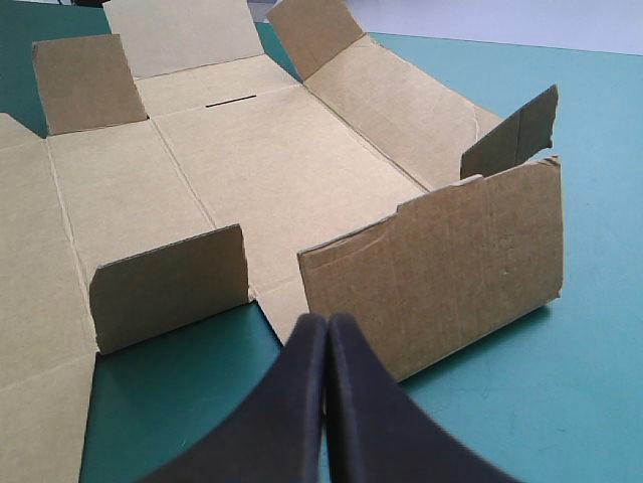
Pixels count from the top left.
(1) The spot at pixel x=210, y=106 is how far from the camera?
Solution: 542 mm
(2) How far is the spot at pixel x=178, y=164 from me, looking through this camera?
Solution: 458 mm
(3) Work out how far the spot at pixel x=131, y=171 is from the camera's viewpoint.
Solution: 446 mm
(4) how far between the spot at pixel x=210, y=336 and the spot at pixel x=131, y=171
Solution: 202 mm
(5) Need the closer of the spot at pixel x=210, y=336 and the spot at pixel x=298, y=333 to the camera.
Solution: the spot at pixel x=298, y=333
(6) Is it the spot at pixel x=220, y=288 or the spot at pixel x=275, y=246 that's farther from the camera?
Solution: the spot at pixel x=275, y=246
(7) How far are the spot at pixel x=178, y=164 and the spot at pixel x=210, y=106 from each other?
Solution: 112 mm
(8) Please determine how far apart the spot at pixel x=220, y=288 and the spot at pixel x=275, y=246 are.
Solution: 79 mm
